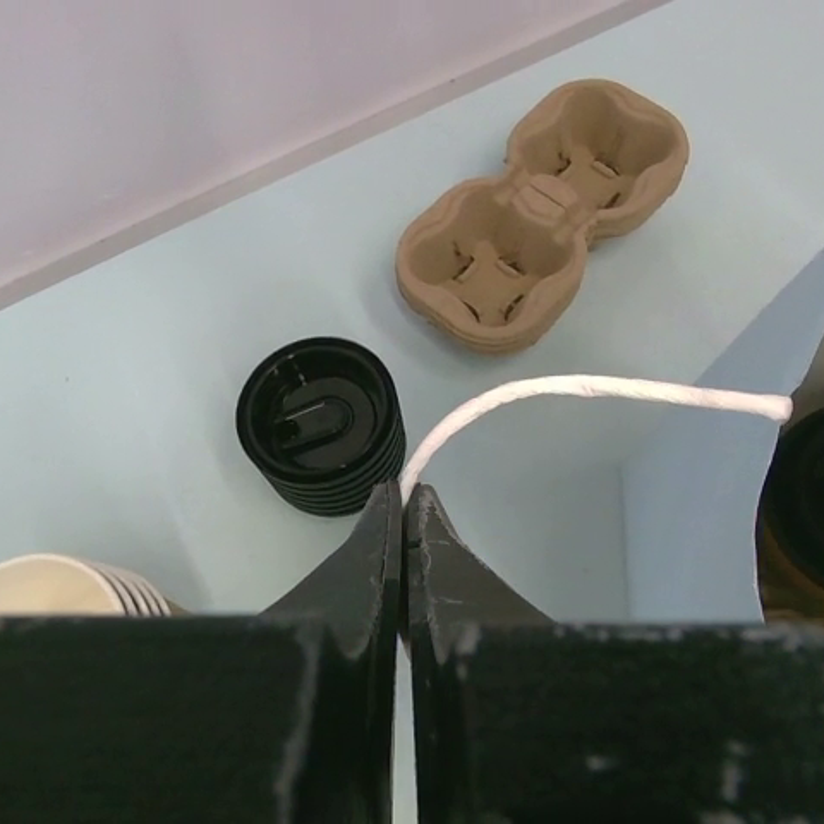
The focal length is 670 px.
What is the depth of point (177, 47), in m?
0.431
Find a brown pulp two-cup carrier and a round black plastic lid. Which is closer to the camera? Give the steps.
Brown pulp two-cup carrier: at (493, 258), depth ~ 45.8 cm
Round black plastic lid: at (316, 416), depth ~ 38.4 cm
Compare the depths: 38.4 < 45.8
Closer: round black plastic lid
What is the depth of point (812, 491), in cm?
28.7
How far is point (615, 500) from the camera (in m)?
0.416
